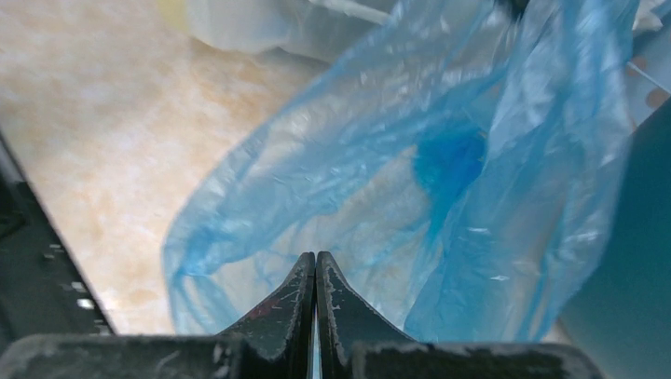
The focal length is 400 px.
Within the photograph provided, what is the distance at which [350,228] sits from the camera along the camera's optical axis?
1.165 feet

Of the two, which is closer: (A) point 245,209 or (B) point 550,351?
(B) point 550,351

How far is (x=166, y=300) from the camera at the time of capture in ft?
1.086

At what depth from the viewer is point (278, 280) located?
34.0 cm

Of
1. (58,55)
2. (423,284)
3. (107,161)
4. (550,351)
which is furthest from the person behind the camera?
(58,55)

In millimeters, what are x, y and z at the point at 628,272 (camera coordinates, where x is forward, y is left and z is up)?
(232, -169, -48)

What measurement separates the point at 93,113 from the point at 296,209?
0.245 metres

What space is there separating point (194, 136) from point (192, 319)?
18.3cm

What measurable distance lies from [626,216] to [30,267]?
445 millimetres

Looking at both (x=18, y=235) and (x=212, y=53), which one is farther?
(x=212, y=53)

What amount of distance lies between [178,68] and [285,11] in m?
0.168

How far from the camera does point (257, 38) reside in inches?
14.94

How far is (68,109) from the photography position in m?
0.416

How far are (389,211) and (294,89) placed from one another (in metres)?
0.176

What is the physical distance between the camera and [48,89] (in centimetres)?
42.6

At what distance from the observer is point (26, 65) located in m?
0.440

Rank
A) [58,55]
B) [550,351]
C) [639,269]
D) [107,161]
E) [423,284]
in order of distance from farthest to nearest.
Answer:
[58,55] → [107,161] → [423,284] → [639,269] → [550,351]

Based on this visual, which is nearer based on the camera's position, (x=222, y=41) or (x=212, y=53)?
(x=222, y=41)

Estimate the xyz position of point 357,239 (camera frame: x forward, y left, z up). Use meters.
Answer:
(0.352, -0.019, -0.044)

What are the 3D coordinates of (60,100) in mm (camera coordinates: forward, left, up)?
(420, 291, 95)

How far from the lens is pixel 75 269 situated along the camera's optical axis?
1.111 feet

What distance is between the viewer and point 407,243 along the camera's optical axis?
1.151 ft

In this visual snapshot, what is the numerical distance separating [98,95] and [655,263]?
492 mm
